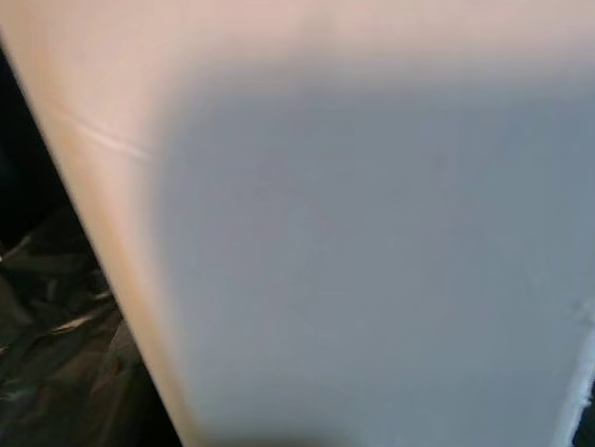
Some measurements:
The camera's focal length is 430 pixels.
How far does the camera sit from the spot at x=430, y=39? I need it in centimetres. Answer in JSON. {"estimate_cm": 4.5}
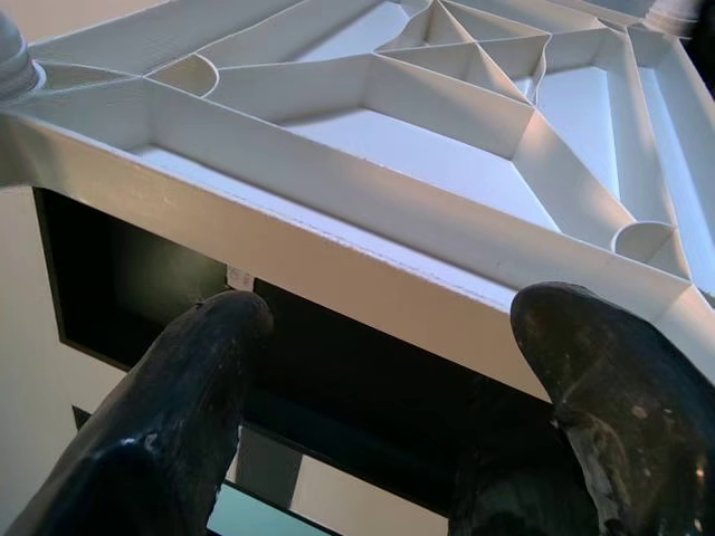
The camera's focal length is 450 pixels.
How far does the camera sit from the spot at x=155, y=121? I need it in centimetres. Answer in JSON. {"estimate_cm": 17.9}
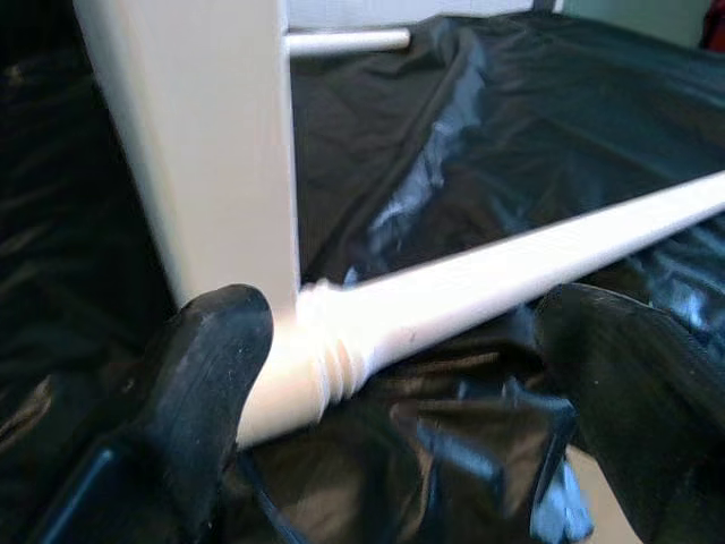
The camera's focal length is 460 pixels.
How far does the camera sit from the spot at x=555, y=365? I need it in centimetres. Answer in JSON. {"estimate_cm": 9.5}
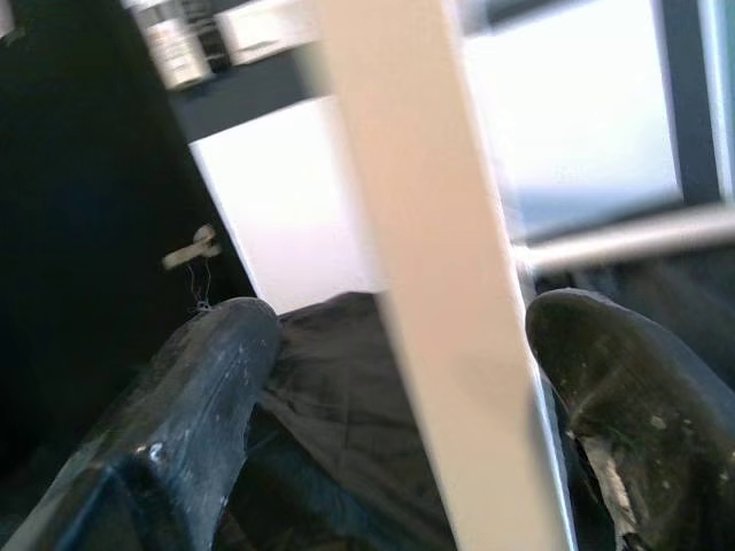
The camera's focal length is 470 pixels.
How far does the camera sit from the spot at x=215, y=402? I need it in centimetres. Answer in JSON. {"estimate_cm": 6.8}
